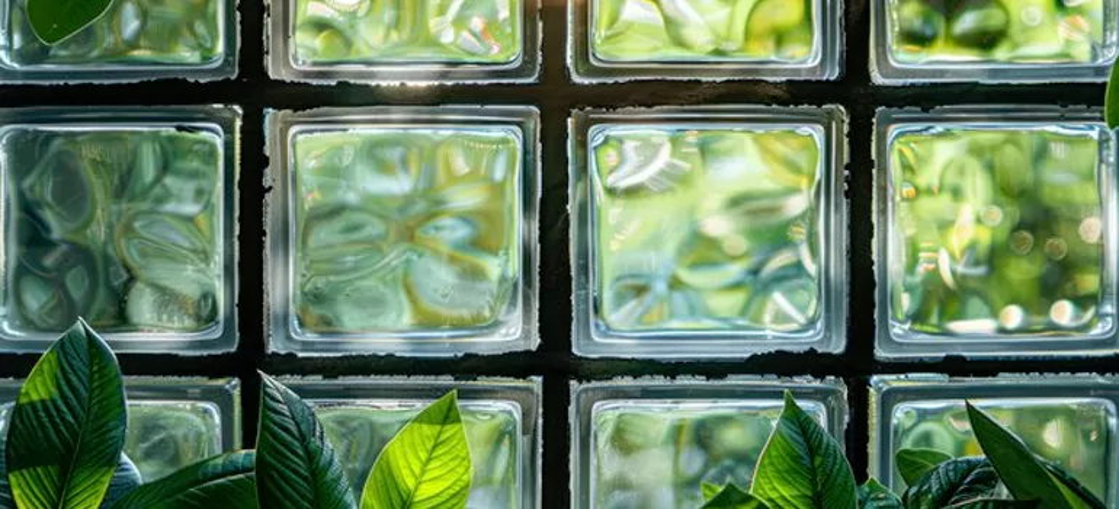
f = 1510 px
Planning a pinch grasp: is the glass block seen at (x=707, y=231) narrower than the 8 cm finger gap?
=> Nope.
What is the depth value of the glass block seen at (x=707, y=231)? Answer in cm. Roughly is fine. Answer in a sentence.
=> Along the camera's viewing axis, the glass block seen at (x=707, y=231) is 106 cm out.
